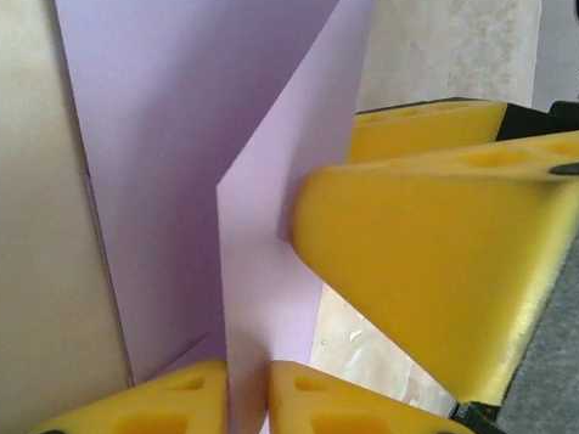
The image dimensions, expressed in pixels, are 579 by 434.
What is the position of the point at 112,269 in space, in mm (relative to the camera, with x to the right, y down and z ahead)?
(-32, 9, 83)

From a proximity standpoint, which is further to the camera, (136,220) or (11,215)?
(136,220)

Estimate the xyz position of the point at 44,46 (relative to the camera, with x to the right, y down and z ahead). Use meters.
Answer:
(-0.036, -0.025, 0.067)

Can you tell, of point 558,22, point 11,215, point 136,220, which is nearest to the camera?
point 11,215

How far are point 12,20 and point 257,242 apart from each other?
51 mm

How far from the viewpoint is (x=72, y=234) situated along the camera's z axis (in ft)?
0.248

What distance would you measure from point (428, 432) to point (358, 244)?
2.8 centimetres

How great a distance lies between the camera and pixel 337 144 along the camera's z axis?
10.3 cm

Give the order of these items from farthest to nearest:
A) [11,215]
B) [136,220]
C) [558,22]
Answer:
[558,22]
[136,220]
[11,215]

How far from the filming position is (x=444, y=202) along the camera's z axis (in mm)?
66

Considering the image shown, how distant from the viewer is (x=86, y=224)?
0.078 metres

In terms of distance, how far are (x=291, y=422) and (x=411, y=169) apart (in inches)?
1.58

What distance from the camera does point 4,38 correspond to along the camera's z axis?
0.204 ft

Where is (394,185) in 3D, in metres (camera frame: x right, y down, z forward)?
(0.015, -0.005, 0.071)

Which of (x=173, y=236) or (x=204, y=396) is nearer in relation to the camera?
(x=204, y=396)

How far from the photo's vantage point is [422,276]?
0.069 m

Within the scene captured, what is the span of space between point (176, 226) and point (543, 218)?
6.4cm

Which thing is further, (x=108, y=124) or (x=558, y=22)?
(x=558, y=22)

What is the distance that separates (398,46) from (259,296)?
132 mm

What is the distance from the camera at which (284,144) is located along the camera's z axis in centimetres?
8.8

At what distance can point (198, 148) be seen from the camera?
9.8 cm

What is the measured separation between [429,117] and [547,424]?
0.074 meters

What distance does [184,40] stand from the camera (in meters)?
0.090
